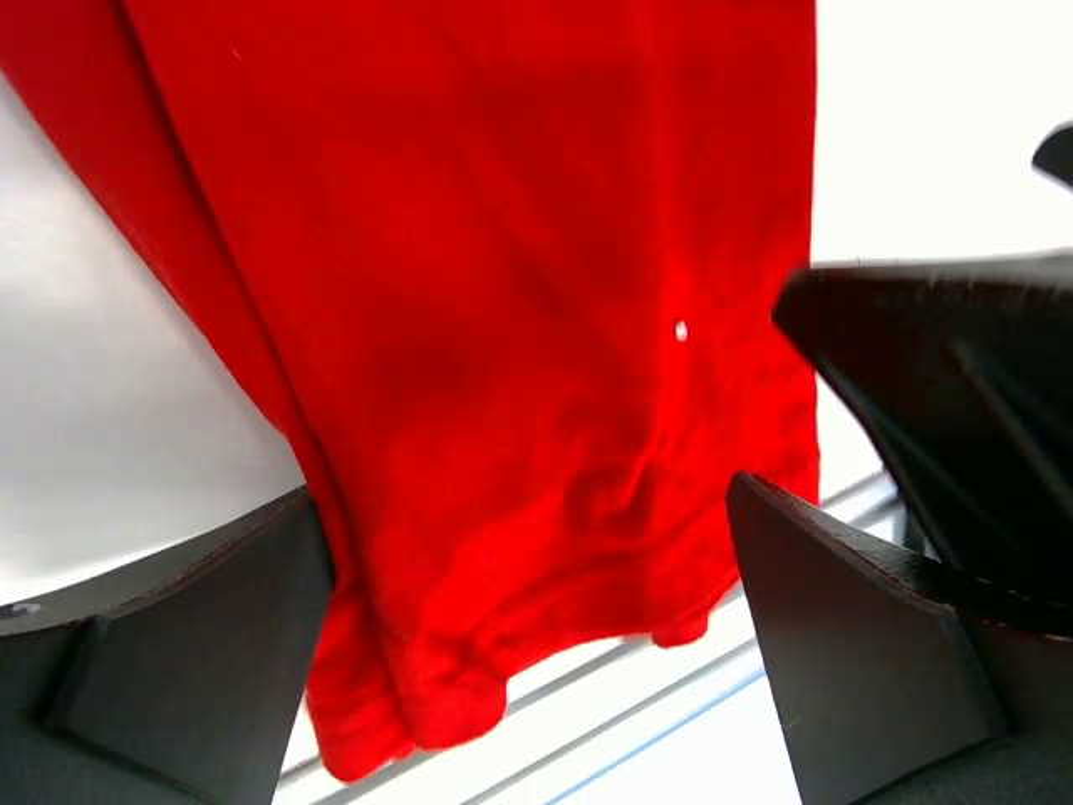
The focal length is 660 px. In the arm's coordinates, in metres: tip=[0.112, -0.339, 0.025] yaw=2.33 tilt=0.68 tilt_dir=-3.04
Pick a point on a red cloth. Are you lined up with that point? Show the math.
Red cloth: pixel (505, 302)
Spot straight below the gripper: (501, 457)
Error right in the picture ≈ 0.003 m
Error up in the picture ≈ 0.038 m
Picture right, in the arm's axes = (cos(yaw), sin(yaw)) = (cos(2.33), sin(2.33)) = (-0.688, 0.725)
Picture up, in the arm's axes = (-sin(yaw), cos(yaw)) = (-0.725, -0.688)
Move = error right · picture right + error up · picture up = 0.003 · (-0.688, 0.725) + 0.038 · (-0.725, -0.688) = (-0.030, -0.024) m
Target = tip + move = (0.112, -0.339) + (-0.030, -0.024) = (0.082, -0.363) m
Distance to move = √((-0.030)² + (-0.024)²) = 0.038 m
Lined up (within 0.02 m)? 0.038 ≥ 0.02, so no
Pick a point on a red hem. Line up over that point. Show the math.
Red hem: pixel (421, 706)
Spot straight below the gripper: (501, 457)
Error right in the picture ≈ -0.029 m
Error up in the picture ≈ -0.055 m
Picture right, in the arm's axes = (cos(yaw), sin(yaw)) = (cos(2.33), sin(2.33)) = (-0.688, 0.725)
Picture up, in the arm's axes = (-sin(yaw), cos(yaw)) = (-0.725, -0.688)
Move = error right · picture right + error up · picture up = -0.029 · (-0.688, 0.725) + (-0.055) · (-0.725, -0.688) = (0.060, 0.017) m
Target = tip + move = (0.112, -0.339) + (0.060, 0.017) = (0.172, -0.322) m
Distance to move = √(0.060² + 0.017²) = 0.062 m
Lined up before moving (within 0.02 m)? 0.062 ≥ 0.02, so no
